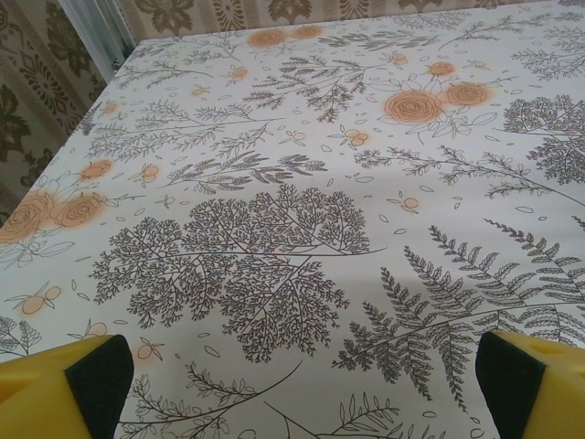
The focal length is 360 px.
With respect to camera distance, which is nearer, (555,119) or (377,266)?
(377,266)

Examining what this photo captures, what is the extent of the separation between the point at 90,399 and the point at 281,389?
0.287ft

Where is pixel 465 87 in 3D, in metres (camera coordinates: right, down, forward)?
(0.127, -0.099, 0.264)

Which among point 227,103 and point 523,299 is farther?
point 227,103

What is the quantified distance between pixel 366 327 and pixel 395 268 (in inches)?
1.37

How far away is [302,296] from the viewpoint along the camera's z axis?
0.574 feet

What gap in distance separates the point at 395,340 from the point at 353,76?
22.0cm

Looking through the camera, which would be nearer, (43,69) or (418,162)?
(418,162)

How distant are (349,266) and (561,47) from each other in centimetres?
26.4

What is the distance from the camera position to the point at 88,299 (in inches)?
7.48

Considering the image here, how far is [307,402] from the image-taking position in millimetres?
145

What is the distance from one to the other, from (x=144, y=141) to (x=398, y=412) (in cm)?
24.9

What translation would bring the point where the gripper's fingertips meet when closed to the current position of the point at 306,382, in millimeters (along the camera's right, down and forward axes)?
(3, 34, 56)

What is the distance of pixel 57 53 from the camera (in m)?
0.37

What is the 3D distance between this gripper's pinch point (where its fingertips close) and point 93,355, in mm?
50

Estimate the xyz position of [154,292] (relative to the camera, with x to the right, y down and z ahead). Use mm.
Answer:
(-74, 38, 188)

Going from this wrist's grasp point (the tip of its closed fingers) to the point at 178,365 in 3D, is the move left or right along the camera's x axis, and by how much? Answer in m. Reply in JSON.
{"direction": "left", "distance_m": 0.055}

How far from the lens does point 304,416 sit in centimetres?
14.2

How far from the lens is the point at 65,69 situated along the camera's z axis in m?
0.38

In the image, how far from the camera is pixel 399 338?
0.512 ft

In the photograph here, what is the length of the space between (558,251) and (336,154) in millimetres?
134

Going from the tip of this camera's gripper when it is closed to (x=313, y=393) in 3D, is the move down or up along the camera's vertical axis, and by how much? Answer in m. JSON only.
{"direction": "down", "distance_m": 0.038}

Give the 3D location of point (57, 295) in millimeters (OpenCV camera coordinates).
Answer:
(-131, 42, 194)

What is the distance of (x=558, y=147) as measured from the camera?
21.5 cm

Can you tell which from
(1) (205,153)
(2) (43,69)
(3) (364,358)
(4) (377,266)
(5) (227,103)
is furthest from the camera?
(2) (43,69)

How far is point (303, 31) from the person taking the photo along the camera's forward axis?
35.7cm

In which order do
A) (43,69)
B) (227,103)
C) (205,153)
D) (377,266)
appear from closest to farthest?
(377,266)
(205,153)
(227,103)
(43,69)
